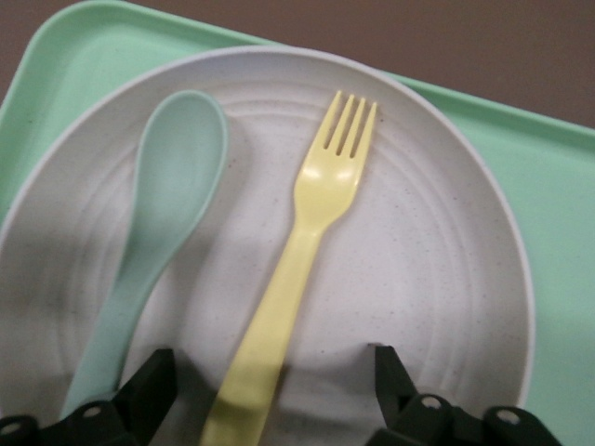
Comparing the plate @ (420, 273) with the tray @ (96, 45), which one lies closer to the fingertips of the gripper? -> The plate.
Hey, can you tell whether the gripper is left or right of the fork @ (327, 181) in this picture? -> Left.
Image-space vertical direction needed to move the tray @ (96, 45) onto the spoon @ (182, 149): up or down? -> Down.
